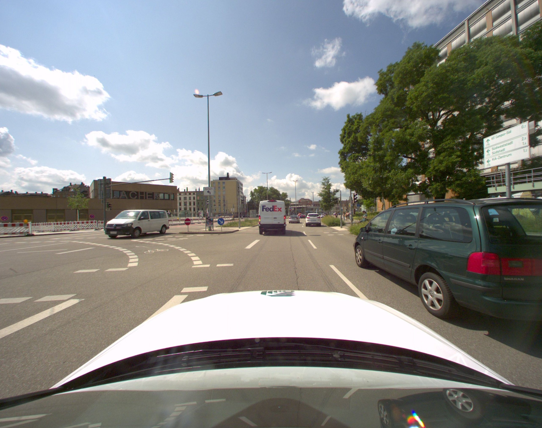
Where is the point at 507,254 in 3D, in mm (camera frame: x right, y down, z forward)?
(2438, 411, 2073)

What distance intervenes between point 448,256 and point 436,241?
32 centimetres

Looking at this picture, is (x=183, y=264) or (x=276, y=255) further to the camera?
(x=276, y=255)

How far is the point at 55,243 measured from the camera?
1183 centimetres

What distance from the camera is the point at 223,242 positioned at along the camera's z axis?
37.3 ft

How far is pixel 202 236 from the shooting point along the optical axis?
14.4m

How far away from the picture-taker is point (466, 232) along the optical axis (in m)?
2.89

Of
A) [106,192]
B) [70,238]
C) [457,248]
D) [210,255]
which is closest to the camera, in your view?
[457,248]

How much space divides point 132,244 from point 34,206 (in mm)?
31101

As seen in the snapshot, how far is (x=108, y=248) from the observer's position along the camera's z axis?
392 inches

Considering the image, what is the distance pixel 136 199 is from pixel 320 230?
113 feet

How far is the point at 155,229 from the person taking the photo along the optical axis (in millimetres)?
16127

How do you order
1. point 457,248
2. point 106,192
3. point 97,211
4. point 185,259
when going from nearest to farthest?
point 457,248 < point 185,259 < point 106,192 < point 97,211

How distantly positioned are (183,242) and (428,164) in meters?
23.4

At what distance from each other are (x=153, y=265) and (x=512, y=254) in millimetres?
7559

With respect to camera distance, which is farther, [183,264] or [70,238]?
[70,238]

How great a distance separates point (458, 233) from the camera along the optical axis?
9.51 ft

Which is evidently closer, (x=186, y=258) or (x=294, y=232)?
(x=186, y=258)

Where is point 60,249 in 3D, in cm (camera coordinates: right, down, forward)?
(-963, 160, 963)

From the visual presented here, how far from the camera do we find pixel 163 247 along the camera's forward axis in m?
9.68

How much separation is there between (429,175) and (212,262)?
871 inches

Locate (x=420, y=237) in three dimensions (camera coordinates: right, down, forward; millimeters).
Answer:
(2487, 387, 3371)

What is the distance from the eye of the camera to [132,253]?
8490mm
